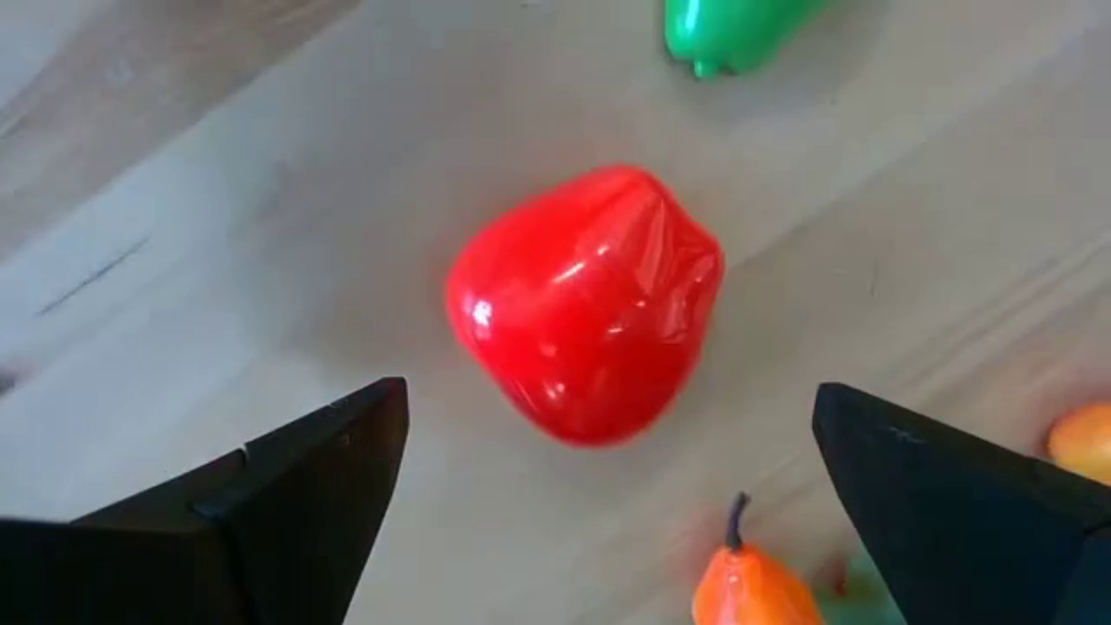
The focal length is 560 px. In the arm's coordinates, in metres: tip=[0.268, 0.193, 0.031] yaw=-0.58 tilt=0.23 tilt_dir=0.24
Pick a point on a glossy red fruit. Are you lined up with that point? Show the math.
Glossy red fruit: pixel (584, 283)
Going straight down, the gripper lands at: (611, 415)
Offset right in the image ~ -0.005 m
Offset up in the image ~ 0.026 m
Image right, in the arm's axes = (cos(yaw), sin(yaw)) = (cos(-0.58), sin(-0.58)) = (0.836, -0.548)
Image up, in the arm's axes = (-sin(yaw), cos(yaw)) = (0.548, 0.836)
Move = offset right * image right + offset up * image up = -0.005 * (0.836, -0.548) + 0.026 * (0.548, 0.836) = (0.010, 0.024) m
Goal = tip + move = (0.268, 0.193) + (0.010, 0.024) = (0.278, 0.217) m
Length of the move = sqrt(0.010**2 + 0.024**2) = 0.026 m
Lined up (within 0.02 m)? 0.026 >= 0.02, so no
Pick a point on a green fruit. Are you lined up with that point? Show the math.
Green fruit: pixel (723, 33)
Going straight down, the gripper lands at: (611, 415)
Offset right in the image ~ 0.022 m
Offset up in the image ~ 0.072 m
Image right, in the arm's axes = (cos(yaw), sin(yaw)) = (cos(-0.58), sin(-0.58)) = (0.836, -0.548)
Image up, in the arm's axes = (-sin(yaw), cos(yaw)) = (0.548, 0.836)
Move = offset right * image right + offset up * image up = 0.022 * (0.836, -0.548) + 0.072 * (0.548, 0.836) = (0.058, 0.048) m
Goal = tip + move = (0.268, 0.193) + (0.058, 0.048) = (0.326, 0.241) m
Length of the move = sqrt(0.058**2 + 0.048**2) = 0.075 m
Lined up (within 0.02 m)? 0.075 >= 0.02, so no
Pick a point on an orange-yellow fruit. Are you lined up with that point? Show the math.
Orange-yellow fruit: pixel (1082, 431)
Going straight down, the gripper lands at: (611, 415)
Offset right in the image ~ 0.127 m
Offset up in the image ~ -0.017 m
Image right, in the arm's axes = (cos(yaw), sin(yaw)) = (cos(-0.58), sin(-0.58)) = (0.836, -0.548)
Image up, in the arm's axes = (-sin(yaw), cos(yaw)) = (0.548, 0.836)
Move = offset right * image right + offset up * image up = 0.127 * (0.836, -0.548) + (-0.017) * (0.548, 0.836) = (0.097, -0.084) m
Goal = tip + move = (0.268, 0.193) + (0.097, -0.084) = (0.365, 0.109) m
Length of the move = sqrt(0.097**2 + (-0.084)**2) = 0.128 m
Lined up (within 0.02 m)? 0.128 >= 0.02, so no
